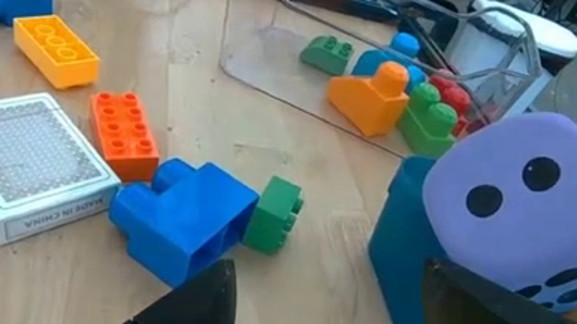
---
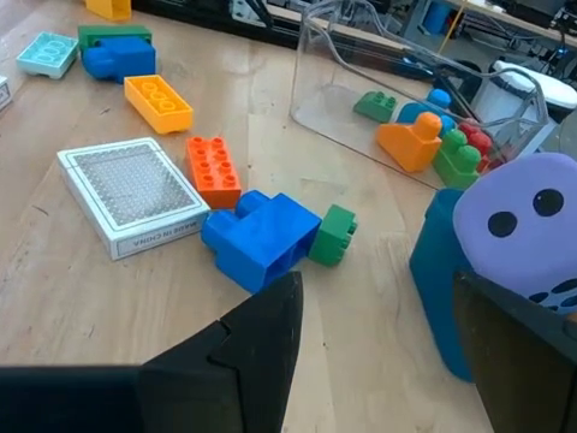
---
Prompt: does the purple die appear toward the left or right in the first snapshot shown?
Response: right

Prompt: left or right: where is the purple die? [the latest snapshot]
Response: right

